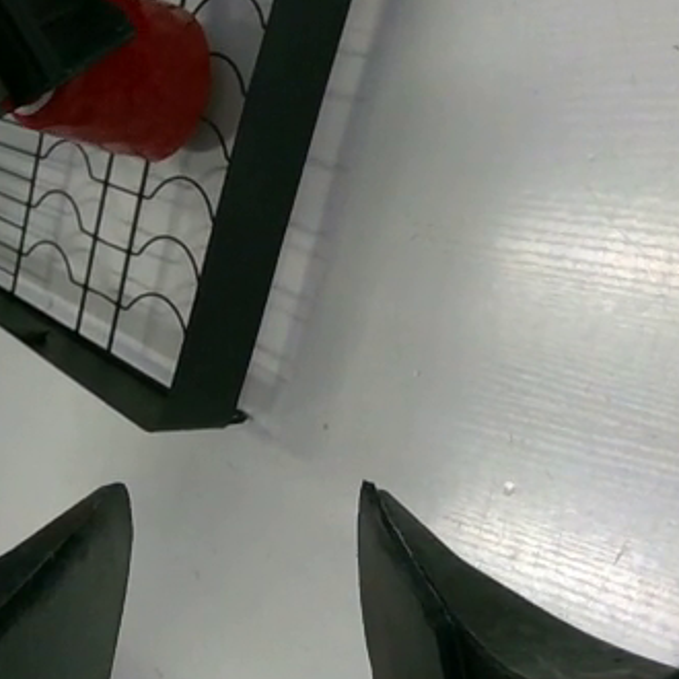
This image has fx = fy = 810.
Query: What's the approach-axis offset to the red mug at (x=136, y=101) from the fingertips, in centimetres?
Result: 31.2
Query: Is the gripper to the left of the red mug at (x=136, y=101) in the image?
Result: no
